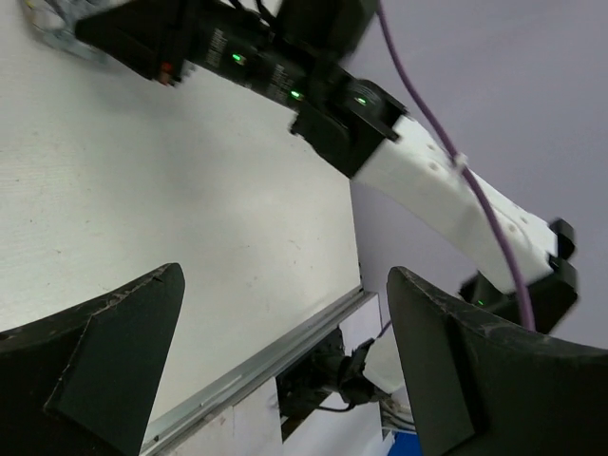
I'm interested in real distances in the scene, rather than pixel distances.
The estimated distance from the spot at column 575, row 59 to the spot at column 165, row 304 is 74.8 cm.
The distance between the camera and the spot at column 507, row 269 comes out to 33.1 cm.
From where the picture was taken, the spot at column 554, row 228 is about 34.8 cm away.
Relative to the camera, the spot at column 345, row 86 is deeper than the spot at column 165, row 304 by 18.7 cm.
